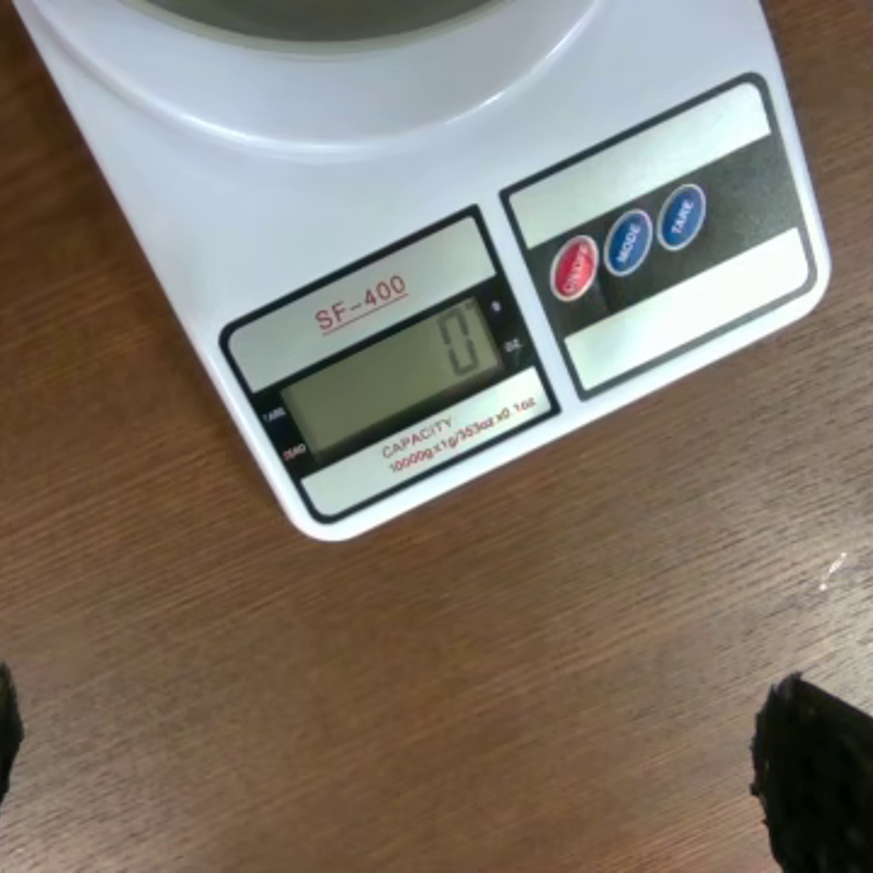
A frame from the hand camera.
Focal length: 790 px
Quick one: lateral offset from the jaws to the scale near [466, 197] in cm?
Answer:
Best guess: 1.6cm right.
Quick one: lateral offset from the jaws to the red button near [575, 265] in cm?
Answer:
Best guess: 4.2cm right.
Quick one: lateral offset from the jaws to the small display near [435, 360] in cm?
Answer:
Best guess: 0.9cm right.
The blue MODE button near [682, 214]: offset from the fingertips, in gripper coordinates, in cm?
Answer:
The gripper should go 6.8cm right, 3.7cm up and 12.3cm forward.
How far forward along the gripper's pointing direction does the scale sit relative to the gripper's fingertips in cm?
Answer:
It's 11.7cm.
